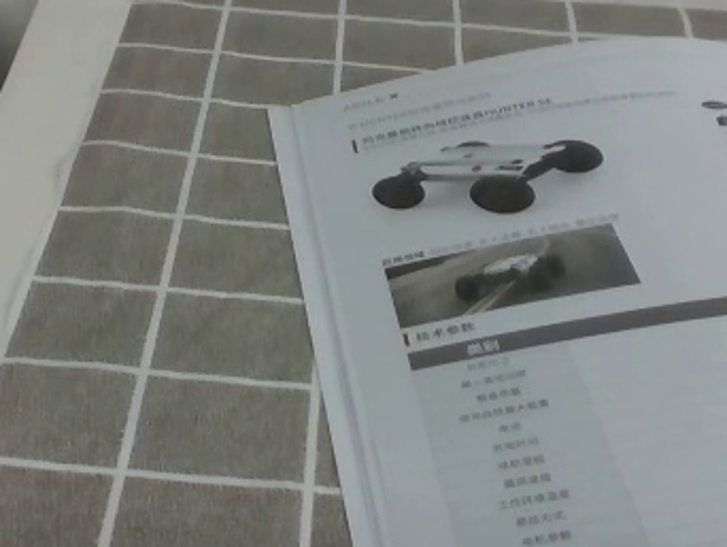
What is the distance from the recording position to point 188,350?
371 mm

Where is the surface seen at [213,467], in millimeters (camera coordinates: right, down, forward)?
(-39, 51, 334)

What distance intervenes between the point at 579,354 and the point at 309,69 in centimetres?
20.1

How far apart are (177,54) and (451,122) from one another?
11.8cm

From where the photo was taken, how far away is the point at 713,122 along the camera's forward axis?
1.507 ft

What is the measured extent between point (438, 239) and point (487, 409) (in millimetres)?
83

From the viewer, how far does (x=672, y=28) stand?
57.1 centimetres

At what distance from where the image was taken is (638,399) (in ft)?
1.143

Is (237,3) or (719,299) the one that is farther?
(237,3)

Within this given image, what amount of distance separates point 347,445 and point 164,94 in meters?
0.201

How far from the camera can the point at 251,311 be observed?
389mm

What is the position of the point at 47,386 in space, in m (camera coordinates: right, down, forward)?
(-0.088, 0.031, 0.353)

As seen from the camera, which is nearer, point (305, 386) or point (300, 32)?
point (305, 386)

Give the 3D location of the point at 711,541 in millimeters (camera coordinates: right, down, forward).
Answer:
(82, 64, 309)

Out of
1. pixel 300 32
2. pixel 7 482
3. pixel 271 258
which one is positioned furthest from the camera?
pixel 300 32

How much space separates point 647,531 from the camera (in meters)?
0.313

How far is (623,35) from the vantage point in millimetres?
564

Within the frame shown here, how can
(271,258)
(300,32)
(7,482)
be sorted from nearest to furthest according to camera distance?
(7,482) → (271,258) → (300,32)

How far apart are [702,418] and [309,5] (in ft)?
0.956

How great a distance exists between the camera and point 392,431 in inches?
13.69

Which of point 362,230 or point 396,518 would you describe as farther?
point 362,230

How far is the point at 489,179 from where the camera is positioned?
0.441 m
